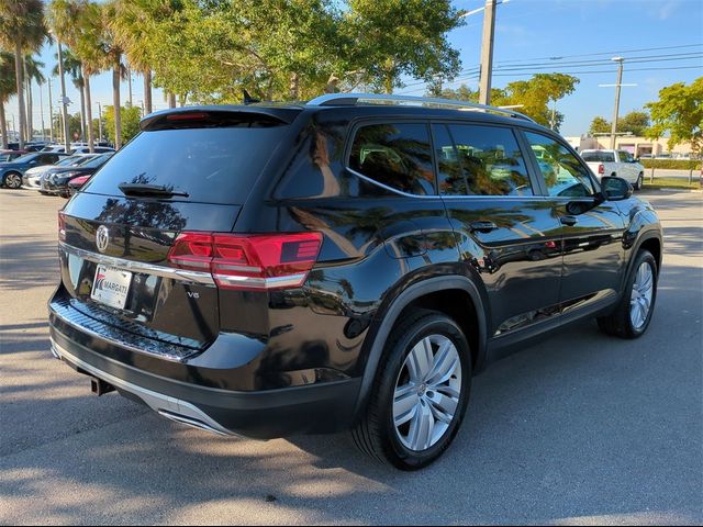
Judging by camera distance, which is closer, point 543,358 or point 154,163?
point 154,163

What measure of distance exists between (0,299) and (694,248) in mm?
10711

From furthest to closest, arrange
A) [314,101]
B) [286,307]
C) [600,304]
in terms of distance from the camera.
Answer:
1. [600,304]
2. [314,101]
3. [286,307]

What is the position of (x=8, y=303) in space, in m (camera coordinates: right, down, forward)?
(-3.49, 0.41, 5.97)

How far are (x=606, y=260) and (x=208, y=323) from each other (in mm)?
3333

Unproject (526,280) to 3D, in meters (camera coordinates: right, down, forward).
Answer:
(1.08, 0.11, 3.63)

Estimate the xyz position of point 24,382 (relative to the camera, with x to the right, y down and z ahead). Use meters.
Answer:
(-2.24, 0.82, 4.03)

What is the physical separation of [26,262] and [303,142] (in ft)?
22.5

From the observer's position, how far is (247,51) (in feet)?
46.3

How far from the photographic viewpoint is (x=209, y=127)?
2.94m

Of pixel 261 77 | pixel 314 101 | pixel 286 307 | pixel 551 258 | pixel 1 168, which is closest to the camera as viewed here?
pixel 286 307

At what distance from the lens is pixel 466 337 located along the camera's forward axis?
3.38 m

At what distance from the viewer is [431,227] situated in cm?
295

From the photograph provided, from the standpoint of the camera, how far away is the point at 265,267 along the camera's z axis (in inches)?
91.7

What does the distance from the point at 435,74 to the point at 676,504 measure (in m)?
15.0

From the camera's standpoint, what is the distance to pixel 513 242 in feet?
11.4

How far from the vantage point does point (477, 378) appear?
4340 mm

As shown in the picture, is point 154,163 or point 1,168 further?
point 1,168

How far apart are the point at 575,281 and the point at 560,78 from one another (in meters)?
50.7

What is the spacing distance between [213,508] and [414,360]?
1.17 meters

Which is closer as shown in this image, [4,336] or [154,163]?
[154,163]

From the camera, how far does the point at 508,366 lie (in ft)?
15.2

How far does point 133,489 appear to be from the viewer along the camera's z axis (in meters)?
2.82
